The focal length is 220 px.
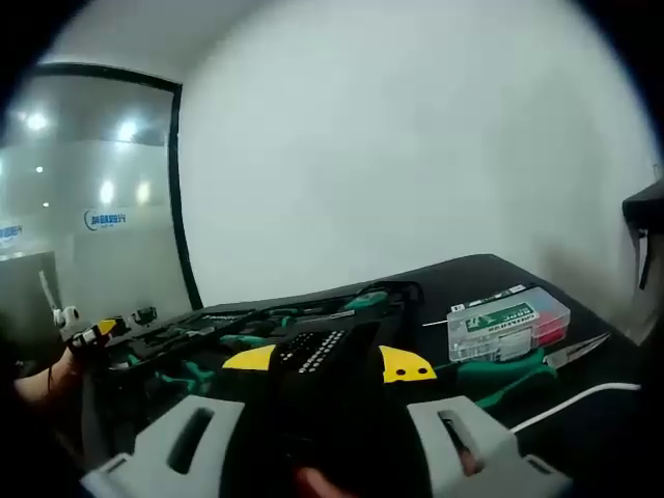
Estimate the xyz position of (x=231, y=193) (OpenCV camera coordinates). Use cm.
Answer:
(-39.8, -22.2, 80.8)

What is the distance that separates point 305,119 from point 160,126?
1099 millimetres

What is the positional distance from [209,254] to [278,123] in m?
0.656

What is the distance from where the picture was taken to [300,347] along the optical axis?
7.62 inches

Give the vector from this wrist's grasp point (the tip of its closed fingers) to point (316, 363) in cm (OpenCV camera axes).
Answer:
(-2.2, 3.5, 2.8)

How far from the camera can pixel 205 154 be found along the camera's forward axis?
2.855 feet

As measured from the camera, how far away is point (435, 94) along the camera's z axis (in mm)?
455

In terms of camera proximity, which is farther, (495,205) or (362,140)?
(362,140)

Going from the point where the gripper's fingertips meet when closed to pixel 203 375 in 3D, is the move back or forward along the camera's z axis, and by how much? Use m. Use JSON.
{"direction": "forward", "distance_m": 0.039}

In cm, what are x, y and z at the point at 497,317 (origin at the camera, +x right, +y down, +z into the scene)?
(14.6, 6.1, 14.3)

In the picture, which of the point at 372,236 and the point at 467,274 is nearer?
the point at 467,274

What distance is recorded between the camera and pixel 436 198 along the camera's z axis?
1.671ft

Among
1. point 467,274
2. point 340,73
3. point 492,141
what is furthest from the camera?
point 340,73

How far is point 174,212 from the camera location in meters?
0.988

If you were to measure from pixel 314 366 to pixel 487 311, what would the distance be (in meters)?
0.163

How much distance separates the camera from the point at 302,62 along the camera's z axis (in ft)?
1.989

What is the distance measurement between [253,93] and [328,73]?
1.143 feet

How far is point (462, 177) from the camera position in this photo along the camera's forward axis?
1.544 ft

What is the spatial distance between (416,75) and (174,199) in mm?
1273

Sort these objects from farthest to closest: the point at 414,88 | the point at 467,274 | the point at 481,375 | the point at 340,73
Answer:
the point at 340,73 > the point at 414,88 > the point at 467,274 > the point at 481,375

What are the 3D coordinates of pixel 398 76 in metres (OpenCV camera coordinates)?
(0.207, -0.519, 0.486)

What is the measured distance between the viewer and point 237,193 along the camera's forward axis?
79.4 cm

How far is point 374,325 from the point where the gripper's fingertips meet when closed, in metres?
0.082

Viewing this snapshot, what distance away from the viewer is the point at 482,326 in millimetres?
142

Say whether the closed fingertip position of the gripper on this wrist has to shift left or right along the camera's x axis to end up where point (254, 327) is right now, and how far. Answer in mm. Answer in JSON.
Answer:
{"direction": "left", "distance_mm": 130}

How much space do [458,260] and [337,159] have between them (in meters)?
0.432

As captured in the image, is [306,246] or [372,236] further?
[306,246]
